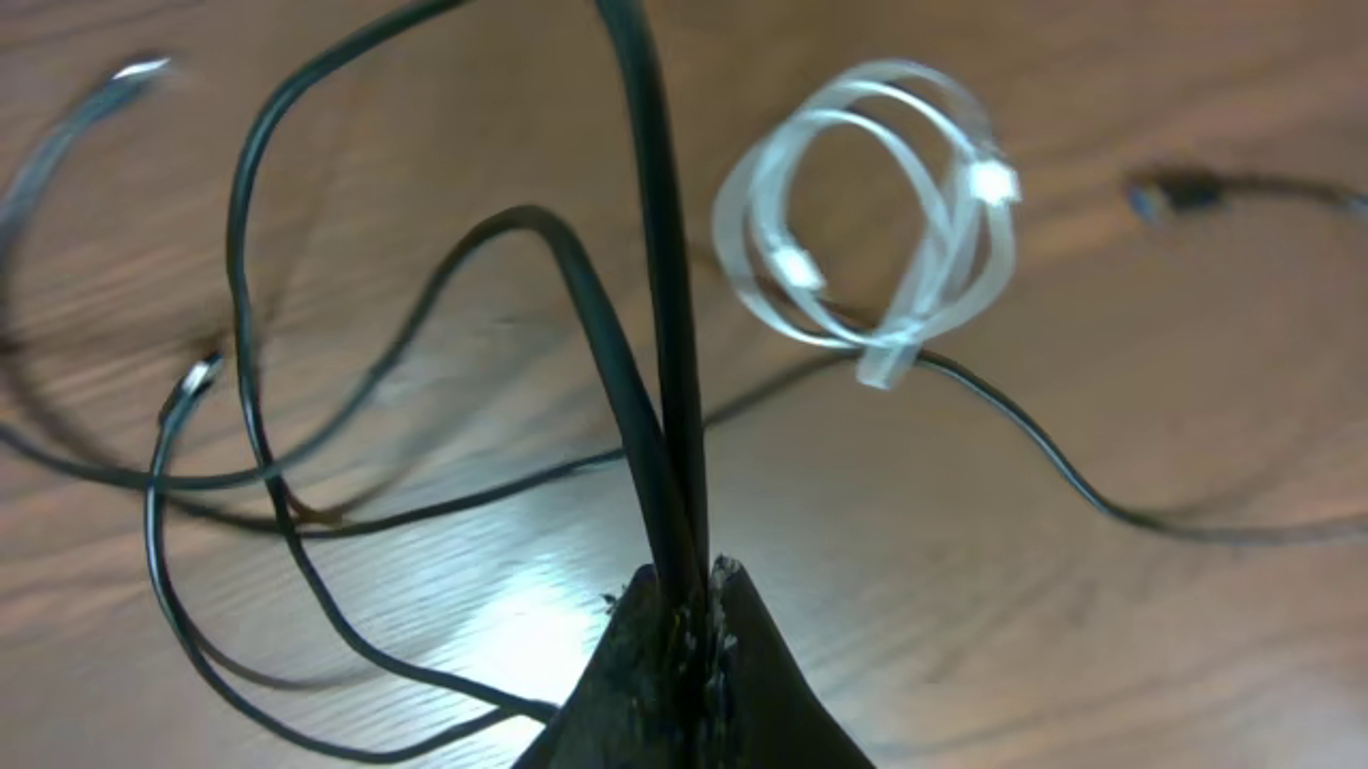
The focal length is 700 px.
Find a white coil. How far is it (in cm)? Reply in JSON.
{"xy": [947, 291], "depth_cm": 29.4}
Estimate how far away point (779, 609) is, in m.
0.315
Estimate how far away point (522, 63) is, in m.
0.258
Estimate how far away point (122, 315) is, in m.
0.258
